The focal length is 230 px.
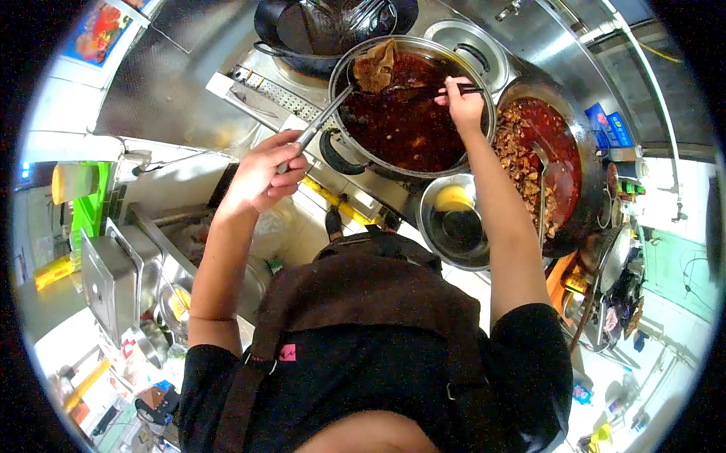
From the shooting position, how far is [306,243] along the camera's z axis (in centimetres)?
119.9

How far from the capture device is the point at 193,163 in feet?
2.602

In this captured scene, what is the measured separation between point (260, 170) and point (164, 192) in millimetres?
949

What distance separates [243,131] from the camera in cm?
108.8

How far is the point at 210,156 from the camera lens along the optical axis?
35.62 inches

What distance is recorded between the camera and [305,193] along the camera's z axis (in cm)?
131.9

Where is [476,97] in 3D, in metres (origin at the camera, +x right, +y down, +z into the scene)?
(0.197, -0.242, 0.342)

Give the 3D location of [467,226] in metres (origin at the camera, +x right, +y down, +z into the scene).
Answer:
(0.270, -0.009, 0.603)

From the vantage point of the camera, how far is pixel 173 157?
0.634 m

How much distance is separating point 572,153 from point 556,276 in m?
0.439

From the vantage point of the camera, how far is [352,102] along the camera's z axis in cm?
46.9

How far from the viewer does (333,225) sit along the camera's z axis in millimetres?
1319

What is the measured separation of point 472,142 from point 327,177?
105.9cm

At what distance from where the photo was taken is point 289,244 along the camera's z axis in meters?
1.101

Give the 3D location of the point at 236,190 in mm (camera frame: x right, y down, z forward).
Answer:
(-158, -46, 241)
